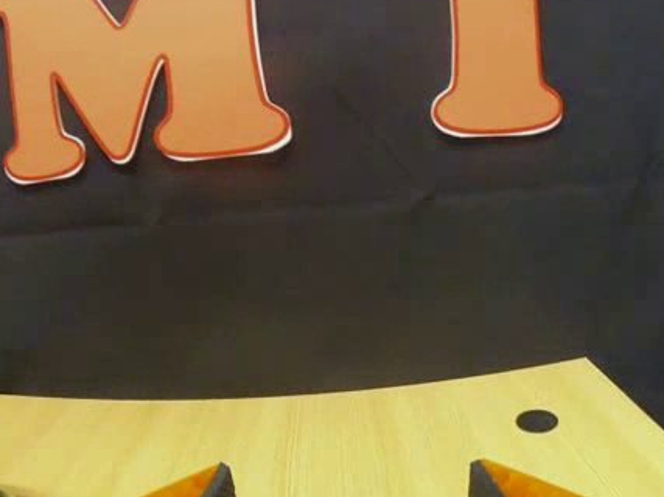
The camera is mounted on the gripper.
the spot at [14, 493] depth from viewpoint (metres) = 0.463
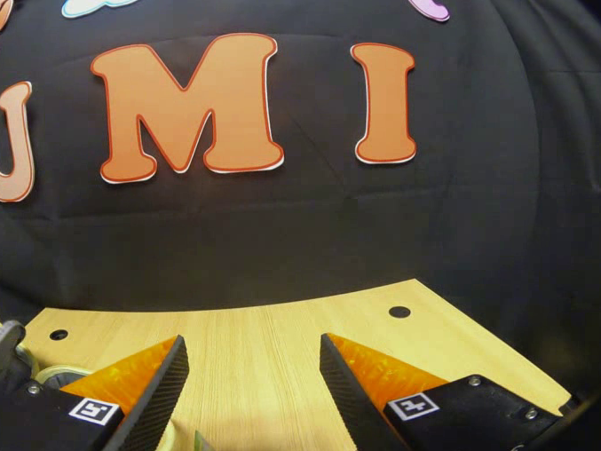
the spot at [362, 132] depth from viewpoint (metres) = 0.562
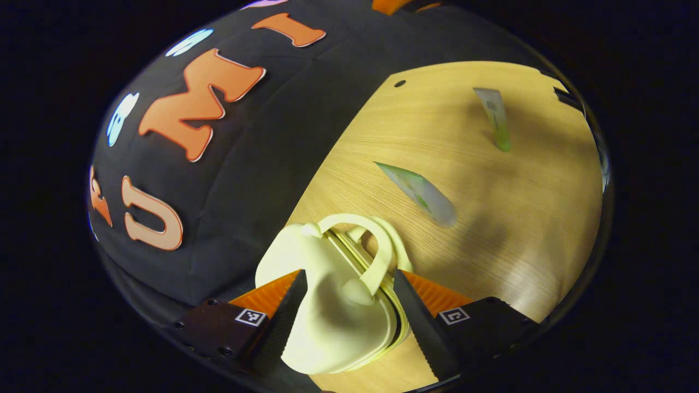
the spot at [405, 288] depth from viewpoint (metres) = 0.110
